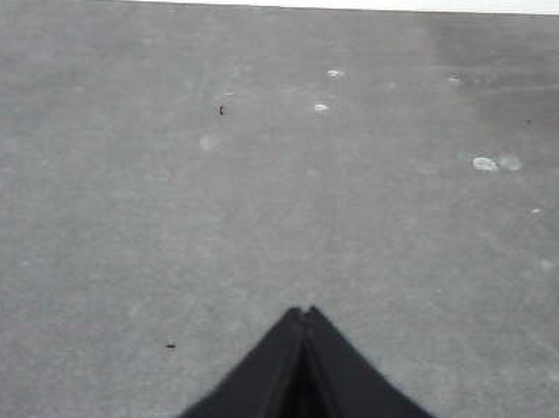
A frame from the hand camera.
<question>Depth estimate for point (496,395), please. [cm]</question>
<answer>Depth: 26.9 cm.</answer>
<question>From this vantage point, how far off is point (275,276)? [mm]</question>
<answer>328 mm from the camera.</answer>
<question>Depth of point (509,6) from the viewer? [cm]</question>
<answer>Depth: 70.4 cm.</answer>
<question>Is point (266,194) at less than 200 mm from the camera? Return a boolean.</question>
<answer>False</answer>
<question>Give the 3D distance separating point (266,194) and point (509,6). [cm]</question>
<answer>Approximately 45.8 cm.</answer>
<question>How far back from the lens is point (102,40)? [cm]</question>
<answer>59.7 cm or so.</answer>
